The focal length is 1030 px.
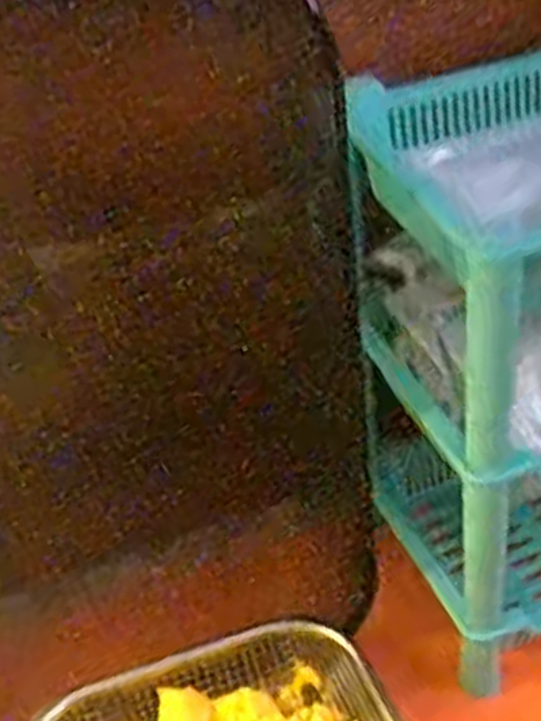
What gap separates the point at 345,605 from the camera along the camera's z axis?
2.167 ft

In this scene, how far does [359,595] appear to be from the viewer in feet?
2.156

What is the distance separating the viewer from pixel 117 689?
623 millimetres

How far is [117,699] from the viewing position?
0.622 metres

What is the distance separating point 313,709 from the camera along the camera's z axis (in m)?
0.622

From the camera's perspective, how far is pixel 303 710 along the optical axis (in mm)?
624

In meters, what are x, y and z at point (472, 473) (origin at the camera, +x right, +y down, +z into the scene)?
(0.108, 0.061, 0.542)

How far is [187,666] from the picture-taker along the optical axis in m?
0.632

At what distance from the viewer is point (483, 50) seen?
63.1 cm

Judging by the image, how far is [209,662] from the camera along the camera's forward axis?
0.634 meters
